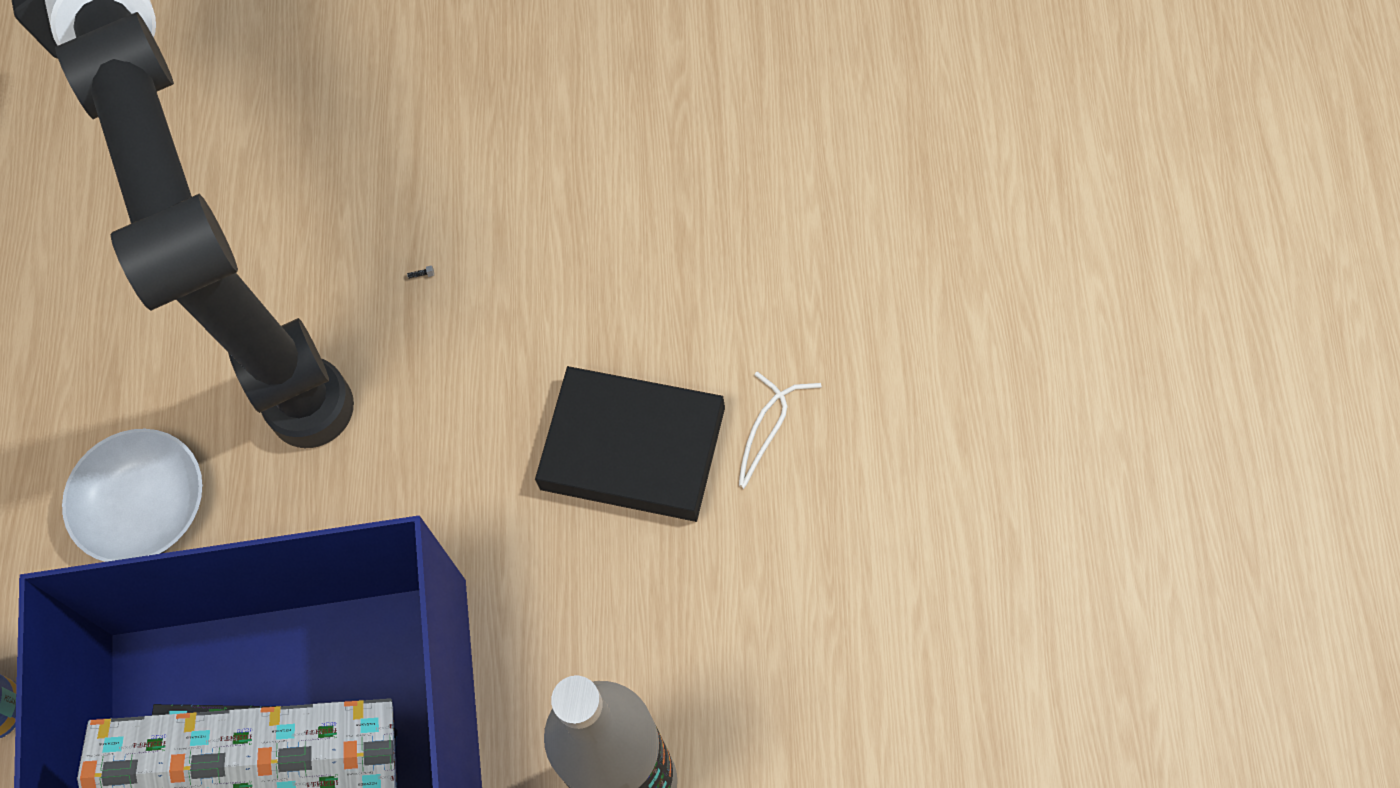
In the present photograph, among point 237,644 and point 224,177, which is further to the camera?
point 224,177

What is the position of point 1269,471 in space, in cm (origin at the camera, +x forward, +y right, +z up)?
(140.6, 46.6, -6.3)

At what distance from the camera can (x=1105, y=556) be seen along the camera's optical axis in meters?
1.39

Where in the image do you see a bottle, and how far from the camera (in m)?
(605, 738), 1.125 m

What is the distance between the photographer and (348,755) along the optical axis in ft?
3.90

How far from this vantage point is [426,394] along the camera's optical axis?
1488 mm

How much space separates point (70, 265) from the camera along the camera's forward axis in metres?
1.56

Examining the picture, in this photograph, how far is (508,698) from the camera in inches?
54.36

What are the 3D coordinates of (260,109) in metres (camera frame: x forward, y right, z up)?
(1.612, -0.412, 0.267)

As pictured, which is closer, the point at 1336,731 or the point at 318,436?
the point at 1336,731

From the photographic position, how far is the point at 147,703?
139.8cm

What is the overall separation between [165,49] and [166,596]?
1.901 feet

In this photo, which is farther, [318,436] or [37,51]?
[37,51]

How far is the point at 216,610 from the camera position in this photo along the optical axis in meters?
1.40

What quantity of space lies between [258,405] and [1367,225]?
949mm

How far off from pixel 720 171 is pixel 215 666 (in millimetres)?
610

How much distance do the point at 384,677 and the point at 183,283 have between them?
41.6cm

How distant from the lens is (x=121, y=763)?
1171mm
